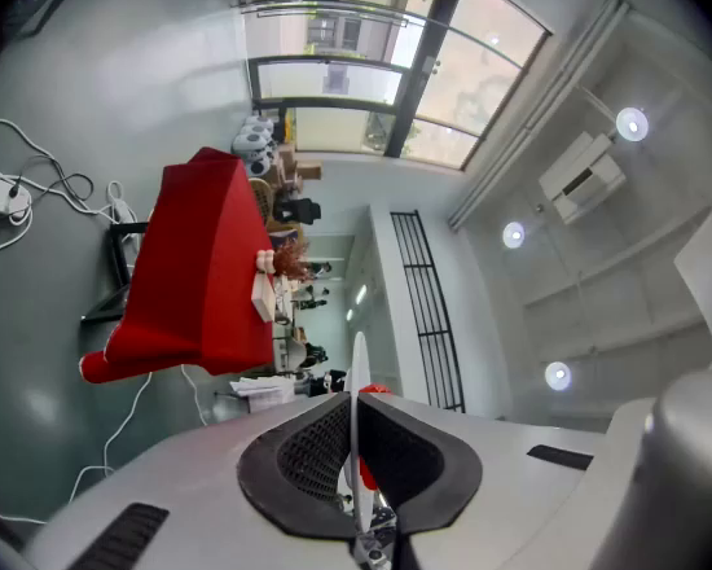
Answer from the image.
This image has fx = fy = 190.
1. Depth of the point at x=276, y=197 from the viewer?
125.4 inches
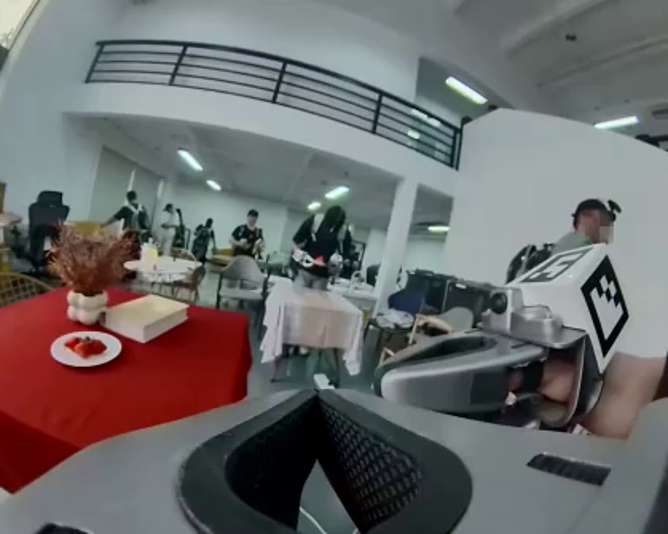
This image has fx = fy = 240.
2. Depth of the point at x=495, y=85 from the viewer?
133.4 inches
